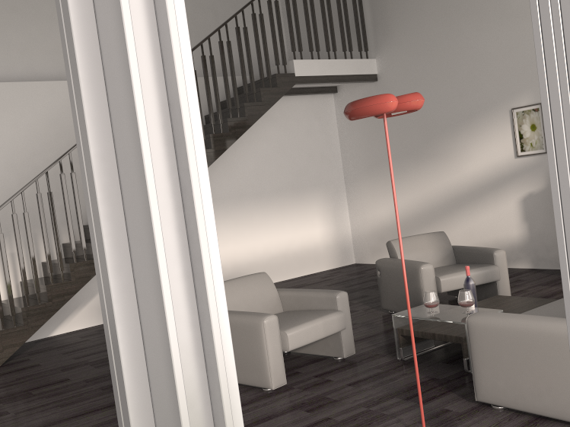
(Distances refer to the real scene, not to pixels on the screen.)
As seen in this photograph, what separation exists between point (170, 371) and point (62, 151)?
23.6 ft

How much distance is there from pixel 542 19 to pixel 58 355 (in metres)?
5.78

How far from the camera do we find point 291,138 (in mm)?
10070

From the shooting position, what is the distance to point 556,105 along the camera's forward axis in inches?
94.5

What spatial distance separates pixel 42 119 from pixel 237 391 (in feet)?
23.4

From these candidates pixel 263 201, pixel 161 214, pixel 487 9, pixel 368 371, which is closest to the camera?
pixel 161 214

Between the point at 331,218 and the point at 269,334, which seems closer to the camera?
the point at 269,334

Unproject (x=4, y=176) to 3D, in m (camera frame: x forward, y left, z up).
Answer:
(7.61, 3.21, 0.43)

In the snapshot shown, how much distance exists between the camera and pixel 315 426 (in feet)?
12.9

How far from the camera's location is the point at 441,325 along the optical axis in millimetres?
4929

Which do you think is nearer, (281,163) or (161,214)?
(161,214)

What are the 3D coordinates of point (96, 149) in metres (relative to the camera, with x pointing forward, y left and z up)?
(1.38, 0.39, 0.13)

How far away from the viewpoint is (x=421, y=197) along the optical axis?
31.0ft

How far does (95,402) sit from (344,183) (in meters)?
6.43

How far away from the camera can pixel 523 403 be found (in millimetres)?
3664

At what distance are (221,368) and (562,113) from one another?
1629 millimetres

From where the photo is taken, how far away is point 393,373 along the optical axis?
476cm

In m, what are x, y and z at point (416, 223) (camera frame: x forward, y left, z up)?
(9.56, -1.85, -0.14)

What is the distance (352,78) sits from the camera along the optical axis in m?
9.50

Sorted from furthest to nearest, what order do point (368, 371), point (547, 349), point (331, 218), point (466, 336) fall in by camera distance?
point (331, 218)
point (368, 371)
point (466, 336)
point (547, 349)

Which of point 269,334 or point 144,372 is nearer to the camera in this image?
point 144,372

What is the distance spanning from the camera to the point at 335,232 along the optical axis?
10.5 metres

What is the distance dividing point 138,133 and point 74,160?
23.5 feet
